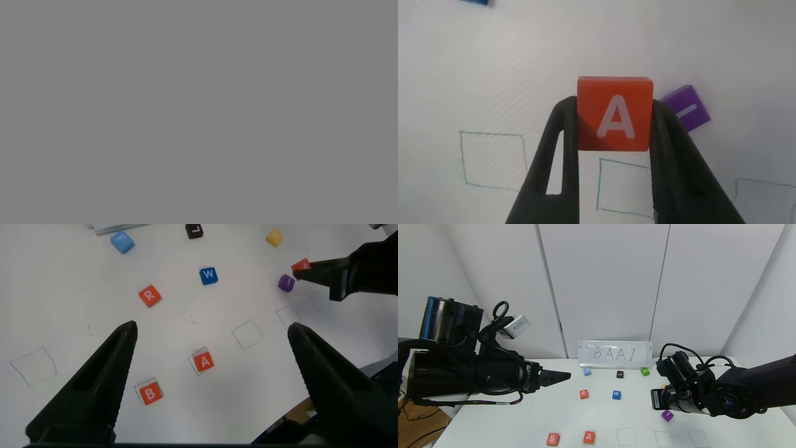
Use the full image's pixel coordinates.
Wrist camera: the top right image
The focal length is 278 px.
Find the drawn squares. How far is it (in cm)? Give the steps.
Pixel: (624, 187)
Edge pixels: (623, 213), (629, 162)
Apparent size = √((629 − 623)² + (213 − 162)²) = 51 px
True size ≈ 4.5 cm
Depth = focal length × true size / apparent size = 278 × 4.5 / 51 = 24.5 cm
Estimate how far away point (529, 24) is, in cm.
21.9
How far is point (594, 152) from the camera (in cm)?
23.0
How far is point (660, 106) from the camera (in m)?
0.114
